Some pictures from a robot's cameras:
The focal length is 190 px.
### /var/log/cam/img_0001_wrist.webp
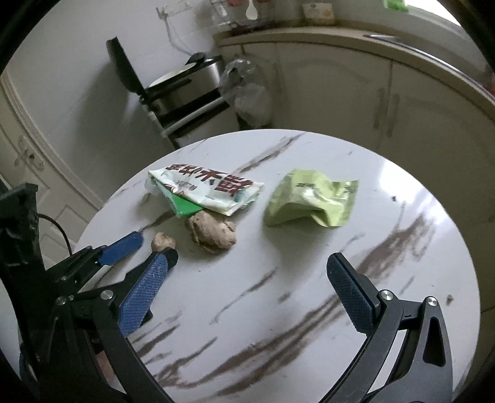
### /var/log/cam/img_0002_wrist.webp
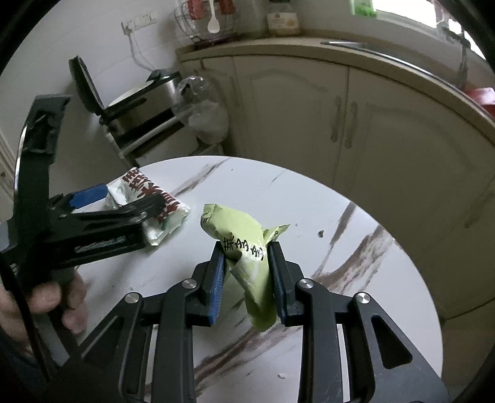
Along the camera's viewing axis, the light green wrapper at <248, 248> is 97 mm out.
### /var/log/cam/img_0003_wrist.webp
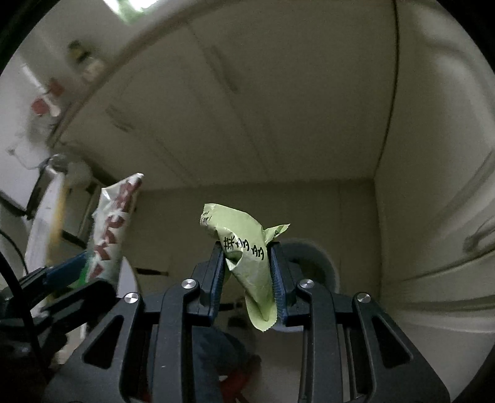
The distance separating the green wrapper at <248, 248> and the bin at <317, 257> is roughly 485 mm.
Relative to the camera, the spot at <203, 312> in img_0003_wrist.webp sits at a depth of 64 mm.
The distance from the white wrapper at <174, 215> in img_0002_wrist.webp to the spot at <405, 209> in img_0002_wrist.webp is 567 mm.
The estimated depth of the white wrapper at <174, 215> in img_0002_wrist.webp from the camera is 165 mm.
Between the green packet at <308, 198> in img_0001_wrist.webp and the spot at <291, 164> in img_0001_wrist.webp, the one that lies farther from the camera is the spot at <291, 164> in img_0001_wrist.webp.
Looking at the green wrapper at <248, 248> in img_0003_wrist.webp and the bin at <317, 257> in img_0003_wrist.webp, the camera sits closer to the green wrapper.
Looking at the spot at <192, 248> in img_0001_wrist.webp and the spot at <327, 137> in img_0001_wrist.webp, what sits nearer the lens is the spot at <192, 248> in img_0001_wrist.webp.
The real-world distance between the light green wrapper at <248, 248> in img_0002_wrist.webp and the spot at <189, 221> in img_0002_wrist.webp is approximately 98 mm.
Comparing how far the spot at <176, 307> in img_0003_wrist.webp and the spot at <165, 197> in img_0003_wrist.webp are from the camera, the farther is the spot at <165, 197> in img_0003_wrist.webp.
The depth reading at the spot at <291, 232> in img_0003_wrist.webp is 690 mm.
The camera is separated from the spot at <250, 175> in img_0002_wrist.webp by 202 mm.
